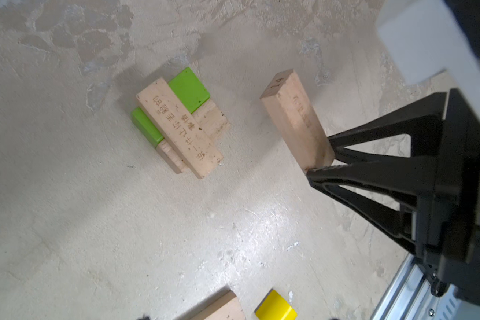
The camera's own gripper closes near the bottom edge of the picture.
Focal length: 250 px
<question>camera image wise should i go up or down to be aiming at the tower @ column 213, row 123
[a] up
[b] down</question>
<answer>[a]</answer>
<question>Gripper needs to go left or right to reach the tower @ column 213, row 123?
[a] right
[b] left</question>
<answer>[b]</answer>
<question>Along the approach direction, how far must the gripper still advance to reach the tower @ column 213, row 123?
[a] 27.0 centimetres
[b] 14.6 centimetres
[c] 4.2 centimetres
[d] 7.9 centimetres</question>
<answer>[b]</answer>
